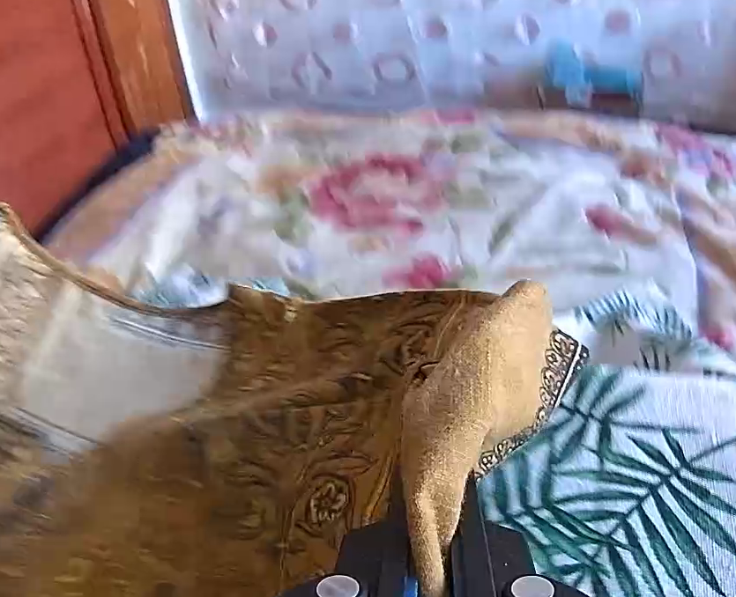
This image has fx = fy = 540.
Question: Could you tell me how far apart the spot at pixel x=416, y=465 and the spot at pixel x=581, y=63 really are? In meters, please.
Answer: 1.724

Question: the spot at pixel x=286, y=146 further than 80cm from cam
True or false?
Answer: True.

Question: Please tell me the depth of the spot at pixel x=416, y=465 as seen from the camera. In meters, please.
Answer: 0.098

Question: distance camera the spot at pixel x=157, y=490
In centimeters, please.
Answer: 18.9

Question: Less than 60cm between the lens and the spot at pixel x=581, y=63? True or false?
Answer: False.

